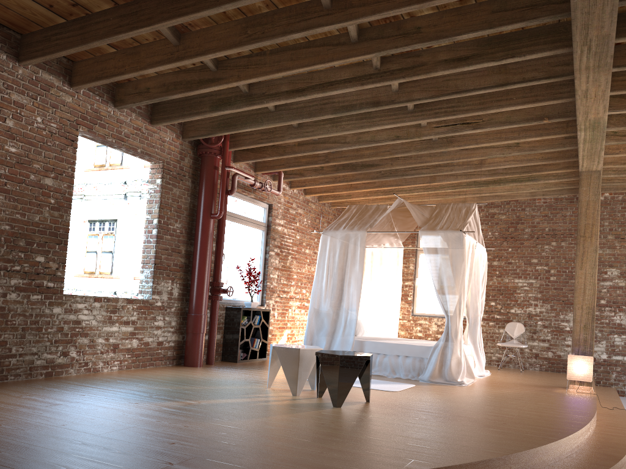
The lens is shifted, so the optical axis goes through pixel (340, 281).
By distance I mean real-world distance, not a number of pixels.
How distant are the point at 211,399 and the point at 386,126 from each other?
3943 mm

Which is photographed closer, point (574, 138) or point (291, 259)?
point (574, 138)

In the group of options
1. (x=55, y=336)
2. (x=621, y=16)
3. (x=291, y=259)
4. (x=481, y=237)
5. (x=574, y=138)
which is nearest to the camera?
(x=621, y=16)

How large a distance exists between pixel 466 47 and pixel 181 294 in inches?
188

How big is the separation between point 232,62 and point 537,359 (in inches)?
304

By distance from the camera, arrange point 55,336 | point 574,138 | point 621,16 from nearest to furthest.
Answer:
point 621,16 → point 55,336 → point 574,138

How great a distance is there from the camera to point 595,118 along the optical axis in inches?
226

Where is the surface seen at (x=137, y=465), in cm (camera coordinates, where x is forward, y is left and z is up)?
(291, 109, -100)

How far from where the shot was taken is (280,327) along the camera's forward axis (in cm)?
992

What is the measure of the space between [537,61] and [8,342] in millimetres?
5948

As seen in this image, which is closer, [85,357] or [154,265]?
[85,357]

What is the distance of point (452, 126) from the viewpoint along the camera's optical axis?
276 inches

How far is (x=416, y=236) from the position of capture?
1143cm

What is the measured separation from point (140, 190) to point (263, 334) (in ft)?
48.4

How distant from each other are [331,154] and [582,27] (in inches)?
188

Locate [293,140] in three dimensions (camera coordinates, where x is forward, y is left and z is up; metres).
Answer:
(7.35, 0.64, 1.91)

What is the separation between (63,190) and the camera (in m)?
5.74

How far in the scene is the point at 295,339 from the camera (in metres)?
10.4

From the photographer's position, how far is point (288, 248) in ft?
33.0

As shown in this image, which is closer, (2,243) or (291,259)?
(2,243)

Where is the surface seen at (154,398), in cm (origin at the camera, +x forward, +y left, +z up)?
(488, 167, -106)

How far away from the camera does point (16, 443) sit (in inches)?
125

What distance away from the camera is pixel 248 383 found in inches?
242
